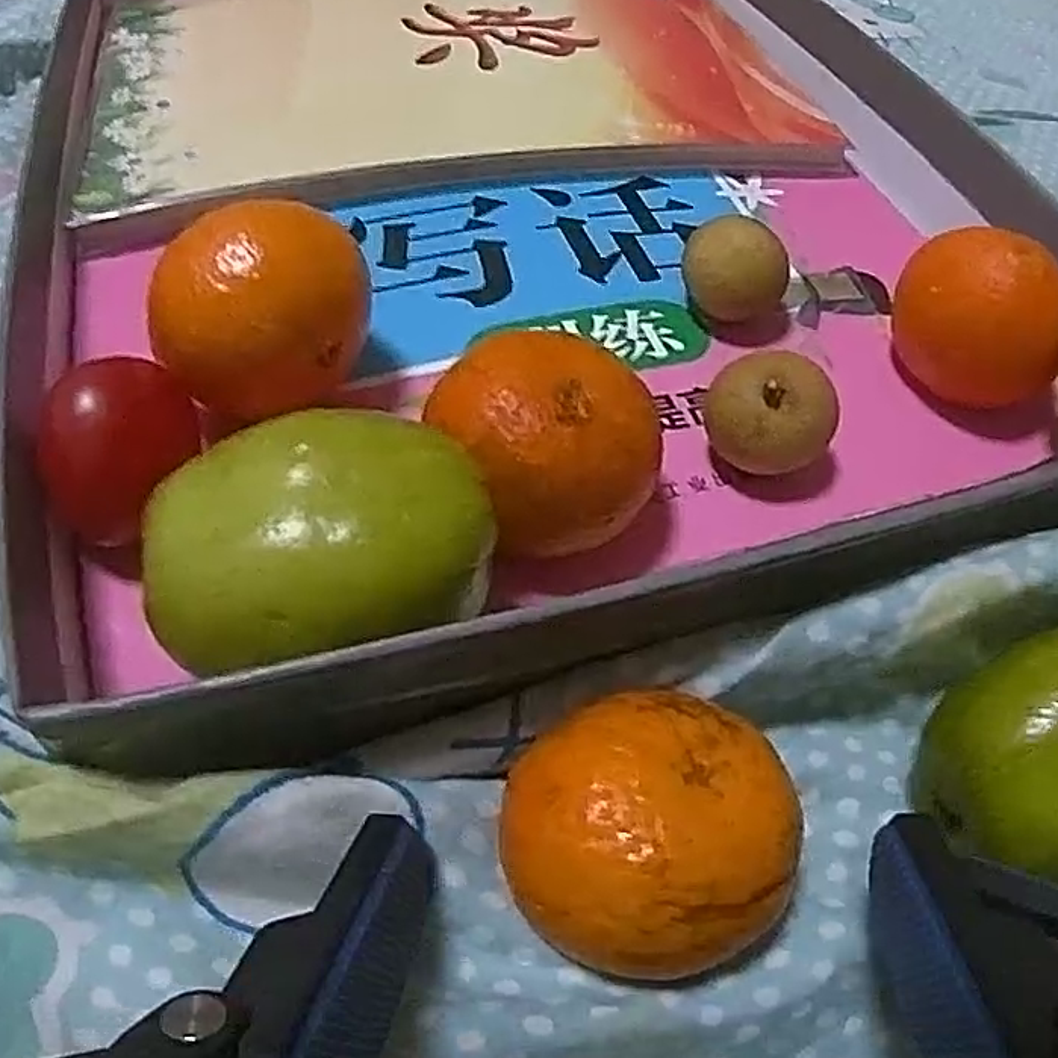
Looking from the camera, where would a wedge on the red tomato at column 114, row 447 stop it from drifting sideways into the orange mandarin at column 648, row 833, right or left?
right

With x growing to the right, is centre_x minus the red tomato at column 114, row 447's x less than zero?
no

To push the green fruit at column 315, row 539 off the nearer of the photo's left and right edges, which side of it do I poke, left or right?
right

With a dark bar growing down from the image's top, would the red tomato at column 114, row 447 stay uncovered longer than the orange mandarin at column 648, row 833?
no

